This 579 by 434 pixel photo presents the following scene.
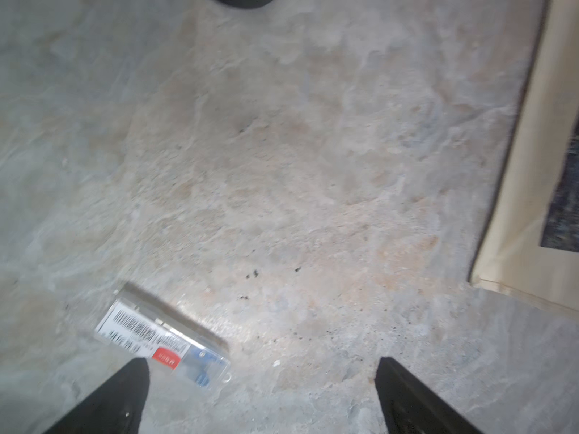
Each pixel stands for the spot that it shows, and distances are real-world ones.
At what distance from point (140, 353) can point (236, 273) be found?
0.105 metres

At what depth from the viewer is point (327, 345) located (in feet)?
0.917

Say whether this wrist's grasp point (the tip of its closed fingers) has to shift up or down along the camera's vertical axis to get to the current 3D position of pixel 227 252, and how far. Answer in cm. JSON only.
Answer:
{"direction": "up", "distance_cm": 2.2}

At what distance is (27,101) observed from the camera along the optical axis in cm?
16.5

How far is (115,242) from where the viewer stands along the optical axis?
19.2cm

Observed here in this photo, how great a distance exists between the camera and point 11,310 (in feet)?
0.553

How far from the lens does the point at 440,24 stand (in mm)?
291

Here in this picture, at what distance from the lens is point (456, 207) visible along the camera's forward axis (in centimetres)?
32.8

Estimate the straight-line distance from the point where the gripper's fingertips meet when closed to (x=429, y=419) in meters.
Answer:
0.054

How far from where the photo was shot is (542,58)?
1.085 ft

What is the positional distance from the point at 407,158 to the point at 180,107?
0.245m

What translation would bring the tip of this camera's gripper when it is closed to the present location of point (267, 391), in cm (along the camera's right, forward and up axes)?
(-1.4, 16.5, -12.5)

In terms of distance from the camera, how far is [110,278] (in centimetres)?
19.3

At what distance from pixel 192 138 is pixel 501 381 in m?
0.541

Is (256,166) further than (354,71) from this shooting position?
No

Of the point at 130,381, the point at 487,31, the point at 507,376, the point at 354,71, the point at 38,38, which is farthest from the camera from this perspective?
the point at 507,376

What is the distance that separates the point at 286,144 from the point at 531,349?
0.492 metres

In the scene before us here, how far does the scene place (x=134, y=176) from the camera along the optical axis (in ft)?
0.638

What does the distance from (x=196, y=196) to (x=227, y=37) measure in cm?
13.3

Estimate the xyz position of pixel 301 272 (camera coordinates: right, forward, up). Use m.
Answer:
(0.011, 0.258, -0.056)

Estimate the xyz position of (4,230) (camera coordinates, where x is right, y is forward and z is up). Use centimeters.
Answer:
(-22.0, 16.4, -0.9)

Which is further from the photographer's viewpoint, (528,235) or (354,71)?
(528,235)

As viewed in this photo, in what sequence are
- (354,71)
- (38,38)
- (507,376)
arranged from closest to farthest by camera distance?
(38,38), (354,71), (507,376)

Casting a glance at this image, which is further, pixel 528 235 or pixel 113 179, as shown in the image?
pixel 528 235

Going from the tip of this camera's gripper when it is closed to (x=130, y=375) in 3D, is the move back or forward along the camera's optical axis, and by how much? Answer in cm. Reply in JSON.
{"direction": "back", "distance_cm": 1.9}

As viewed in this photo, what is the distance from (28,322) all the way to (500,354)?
580mm

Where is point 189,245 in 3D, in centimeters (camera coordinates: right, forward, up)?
(-9.3, 21.4, -2.5)
